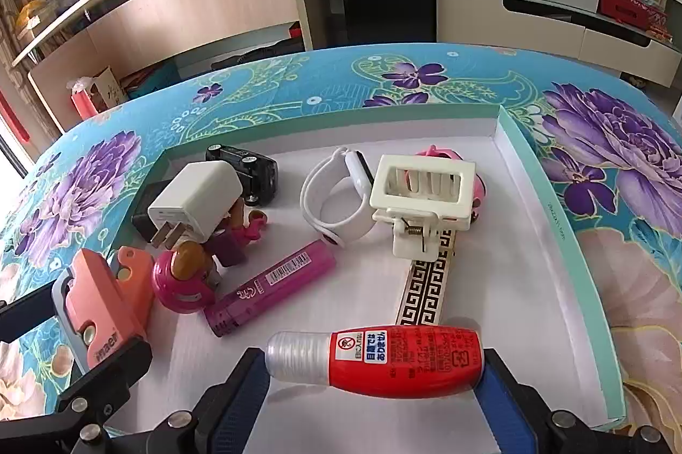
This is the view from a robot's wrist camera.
Operator: What's the distance from my viewpoint to the magenta lighter at (273, 287) (mm)?
Robot: about 174 mm
Operator: Between the pink toy at (184, 276) and the black toy car at (251, 169), which is nearer the lens?
Robot: the pink toy
Operator: The red glue bottle at (397, 363) width (mm)?
Robot: about 24 mm
Operator: Please tell me the depth of the red glue bottle at (397, 363) as seen from the camera. Report lengths in mm.
Robot: about 104 mm
Operator: Seen from the camera, which is farther off, the floral tablecloth at (640, 155) or the white charger at (197, 204)?
Robot: the floral tablecloth
Operator: Distance of the tray at (548, 214) from the lens (mm)?
Robot: about 176 mm
